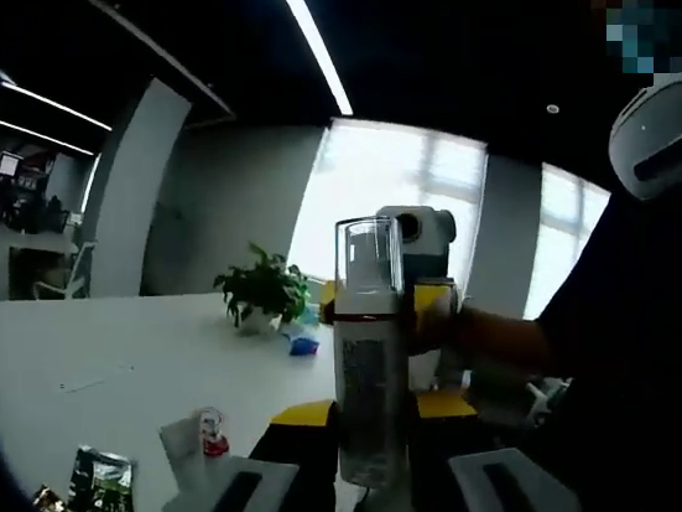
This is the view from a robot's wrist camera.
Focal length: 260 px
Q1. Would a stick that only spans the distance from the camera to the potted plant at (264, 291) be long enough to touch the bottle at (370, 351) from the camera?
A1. yes

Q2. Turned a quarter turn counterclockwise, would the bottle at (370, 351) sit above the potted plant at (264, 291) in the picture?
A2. yes

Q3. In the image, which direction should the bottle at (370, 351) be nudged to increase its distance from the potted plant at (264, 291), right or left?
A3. right

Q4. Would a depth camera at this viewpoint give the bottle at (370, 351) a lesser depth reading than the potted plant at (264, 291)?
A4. yes

